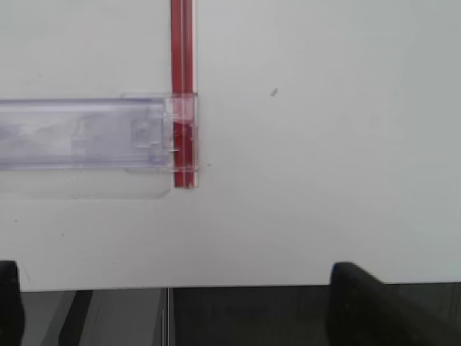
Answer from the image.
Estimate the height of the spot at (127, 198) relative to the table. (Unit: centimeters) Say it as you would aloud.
zero centimetres
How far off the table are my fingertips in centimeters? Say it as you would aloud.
eleven centimetres
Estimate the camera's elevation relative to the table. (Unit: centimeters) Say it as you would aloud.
twenty-one centimetres
